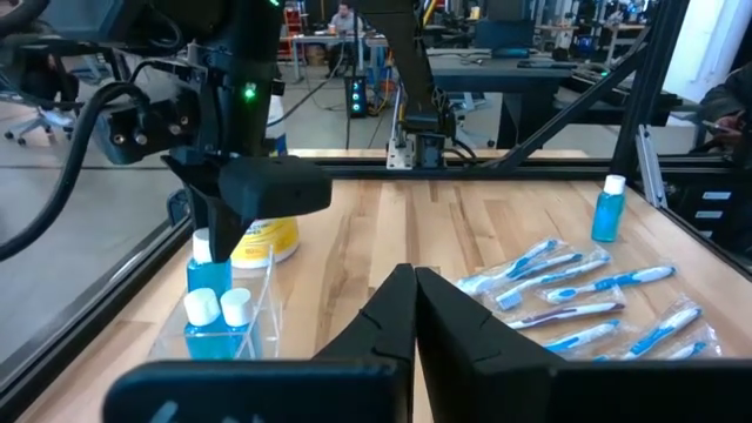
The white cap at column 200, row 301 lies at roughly 0.30 m from the camera.
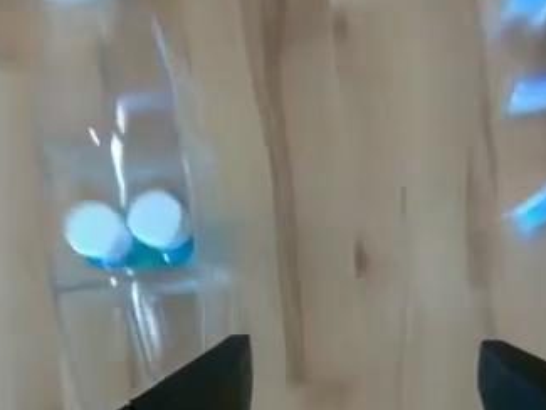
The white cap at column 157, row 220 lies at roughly 0.27 m from the camera.
